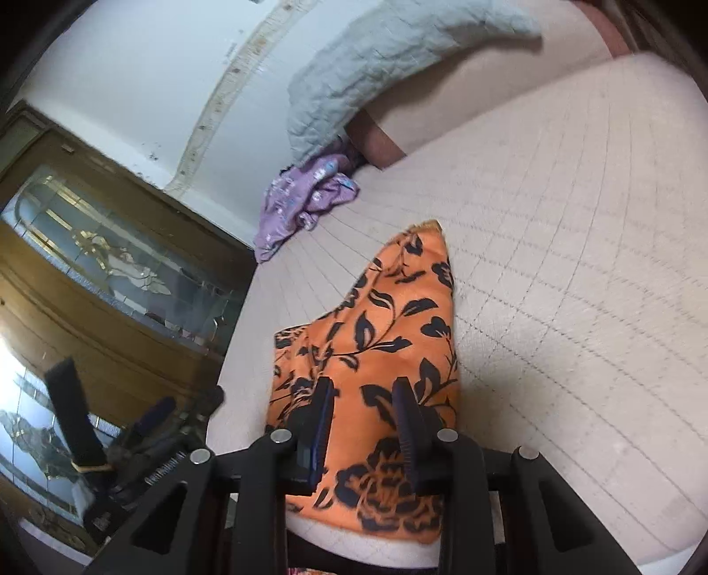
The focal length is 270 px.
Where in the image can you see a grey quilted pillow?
(375,62)

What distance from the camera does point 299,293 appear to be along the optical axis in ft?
1.72

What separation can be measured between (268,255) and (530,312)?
73.1cm

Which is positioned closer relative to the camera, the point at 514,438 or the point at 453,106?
the point at 514,438

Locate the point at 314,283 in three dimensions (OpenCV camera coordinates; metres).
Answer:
(-0.081, -0.049, 0.497)

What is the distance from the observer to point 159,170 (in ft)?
3.05

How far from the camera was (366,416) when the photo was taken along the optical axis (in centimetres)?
18.9

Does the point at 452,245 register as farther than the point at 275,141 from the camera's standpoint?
No

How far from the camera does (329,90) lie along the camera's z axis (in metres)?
0.42

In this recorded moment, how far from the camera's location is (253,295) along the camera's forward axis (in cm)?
77.2

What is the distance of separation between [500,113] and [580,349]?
469 millimetres

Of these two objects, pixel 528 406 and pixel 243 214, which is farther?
pixel 243 214

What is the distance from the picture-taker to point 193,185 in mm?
1043

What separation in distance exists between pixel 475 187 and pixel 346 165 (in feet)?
1.27

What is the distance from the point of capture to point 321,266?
0.52 metres

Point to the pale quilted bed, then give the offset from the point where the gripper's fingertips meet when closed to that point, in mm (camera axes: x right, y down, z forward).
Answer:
(575, 274), offset (179, -66, 41)

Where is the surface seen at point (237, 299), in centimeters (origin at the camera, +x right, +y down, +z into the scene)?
(-55.5, -5.2, 116.6)

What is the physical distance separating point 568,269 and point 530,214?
3.31 inches

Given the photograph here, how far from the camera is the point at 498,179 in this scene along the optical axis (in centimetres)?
28.7
